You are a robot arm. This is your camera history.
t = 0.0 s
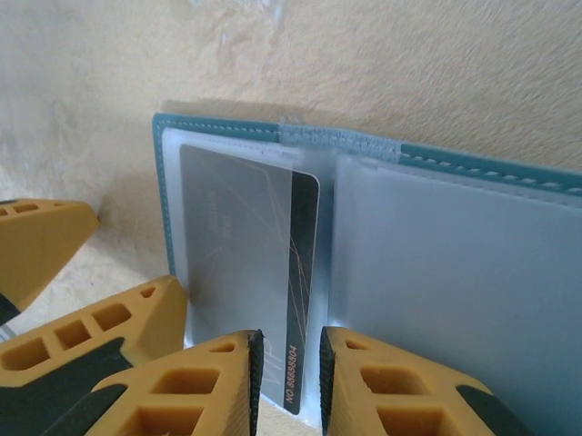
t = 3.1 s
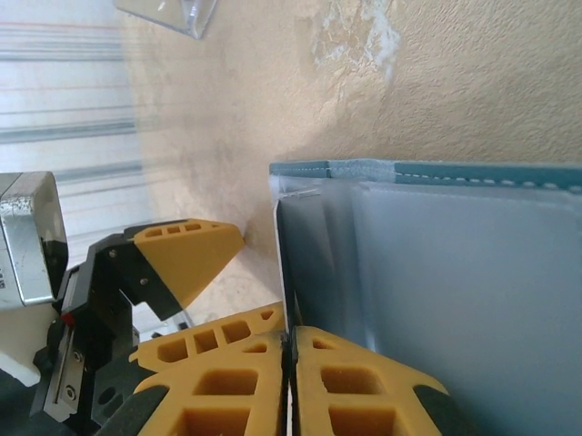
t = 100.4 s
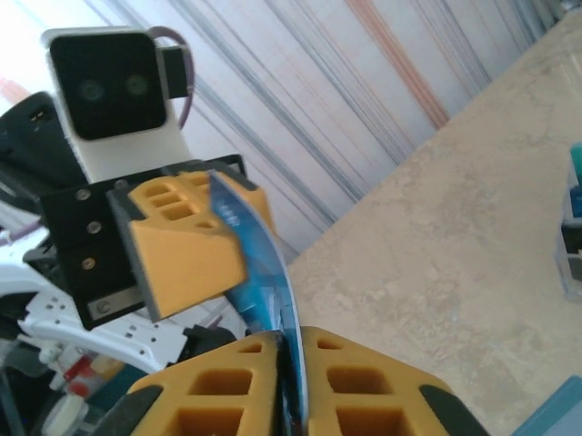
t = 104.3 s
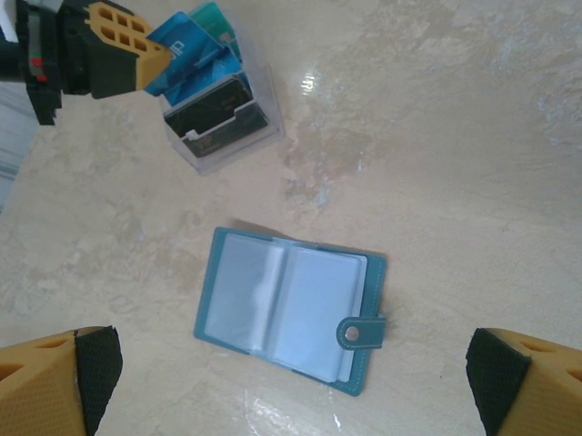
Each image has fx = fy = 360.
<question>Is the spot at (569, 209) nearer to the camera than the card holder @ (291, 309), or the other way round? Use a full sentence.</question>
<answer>Between the card holder @ (291, 309) and the spot at (569, 209), the lens is nearest to the spot at (569, 209).</answer>
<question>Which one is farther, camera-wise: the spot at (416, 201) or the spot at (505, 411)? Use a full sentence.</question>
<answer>Given the spot at (416, 201) and the spot at (505, 411), the farther one from the lens is the spot at (416, 201).</answer>
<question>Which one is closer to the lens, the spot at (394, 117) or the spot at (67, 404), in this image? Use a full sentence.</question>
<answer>Of the spot at (394, 117) and the spot at (67, 404), the shallower in depth is the spot at (67, 404).</answer>
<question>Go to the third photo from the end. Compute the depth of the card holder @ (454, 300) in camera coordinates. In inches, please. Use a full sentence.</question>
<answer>From the lens, the card holder @ (454, 300) is about 3.4 inches away.</answer>
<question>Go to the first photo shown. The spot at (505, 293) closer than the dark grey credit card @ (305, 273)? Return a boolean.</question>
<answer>True</answer>
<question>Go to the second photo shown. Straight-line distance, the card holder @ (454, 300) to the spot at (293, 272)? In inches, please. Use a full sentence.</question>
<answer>The card holder @ (454, 300) and the spot at (293, 272) are 2.6 inches apart.</answer>
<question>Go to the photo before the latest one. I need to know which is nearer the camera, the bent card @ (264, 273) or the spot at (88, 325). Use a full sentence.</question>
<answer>Comparing how far the bent card @ (264, 273) and the spot at (88, 325) are from the camera, the nearer is the bent card @ (264, 273).</answer>
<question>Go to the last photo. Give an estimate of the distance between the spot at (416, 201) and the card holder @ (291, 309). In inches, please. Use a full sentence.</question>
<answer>In the real scene, the spot at (416, 201) and the card holder @ (291, 309) are separated by 5.2 inches, point to point.</answer>
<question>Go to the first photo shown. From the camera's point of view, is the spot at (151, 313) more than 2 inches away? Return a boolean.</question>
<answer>True</answer>
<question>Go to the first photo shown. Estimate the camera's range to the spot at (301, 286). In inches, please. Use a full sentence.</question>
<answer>The spot at (301, 286) is at a depth of 4.1 inches.</answer>
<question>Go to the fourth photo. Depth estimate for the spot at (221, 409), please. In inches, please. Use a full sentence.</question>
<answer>In camera coordinates, the spot at (221, 409) has a depth of 12.2 inches.</answer>
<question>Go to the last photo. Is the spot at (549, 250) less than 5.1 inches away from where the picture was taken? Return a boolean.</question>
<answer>False</answer>
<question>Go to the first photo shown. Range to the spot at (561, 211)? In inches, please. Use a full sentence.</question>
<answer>Judging by eye, the spot at (561, 211) is 2.6 inches from the camera.</answer>
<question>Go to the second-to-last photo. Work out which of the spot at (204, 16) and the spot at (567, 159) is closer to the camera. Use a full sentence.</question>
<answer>Looking at the spot at (204, 16) and the spot at (567, 159), what sits nearer the lens is the spot at (567, 159).</answer>
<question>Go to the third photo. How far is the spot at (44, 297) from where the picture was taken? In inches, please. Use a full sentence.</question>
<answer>The spot at (44, 297) appears at a camera distance of 16.9 inches.</answer>
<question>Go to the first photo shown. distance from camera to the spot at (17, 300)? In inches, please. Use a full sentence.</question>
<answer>The image puts the spot at (17, 300) at a depth of 7.2 inches.</answer>
